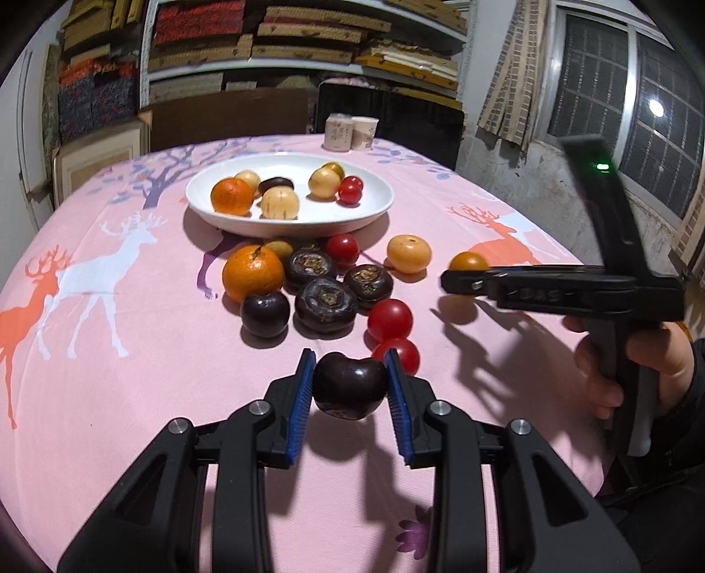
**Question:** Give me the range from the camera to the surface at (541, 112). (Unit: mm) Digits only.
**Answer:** 1045

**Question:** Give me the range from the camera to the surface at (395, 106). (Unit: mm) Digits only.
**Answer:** 1256

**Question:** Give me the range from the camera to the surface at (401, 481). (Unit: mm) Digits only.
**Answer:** 113

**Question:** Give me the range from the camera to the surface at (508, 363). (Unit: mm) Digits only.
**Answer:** 182

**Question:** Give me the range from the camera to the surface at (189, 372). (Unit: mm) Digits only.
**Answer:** 143

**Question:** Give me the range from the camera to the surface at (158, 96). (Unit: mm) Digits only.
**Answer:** 840

